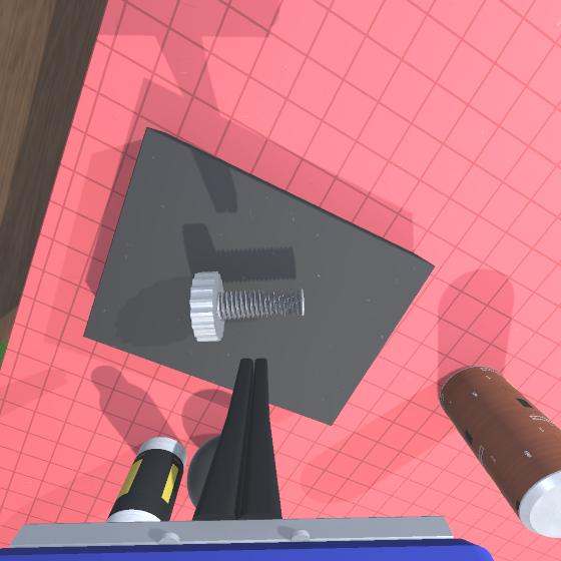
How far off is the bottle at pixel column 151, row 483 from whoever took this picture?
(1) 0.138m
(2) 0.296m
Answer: 2
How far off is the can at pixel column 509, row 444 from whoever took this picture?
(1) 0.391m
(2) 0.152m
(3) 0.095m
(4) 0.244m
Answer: 4
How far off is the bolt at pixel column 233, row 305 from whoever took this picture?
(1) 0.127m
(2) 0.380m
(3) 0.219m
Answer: 3
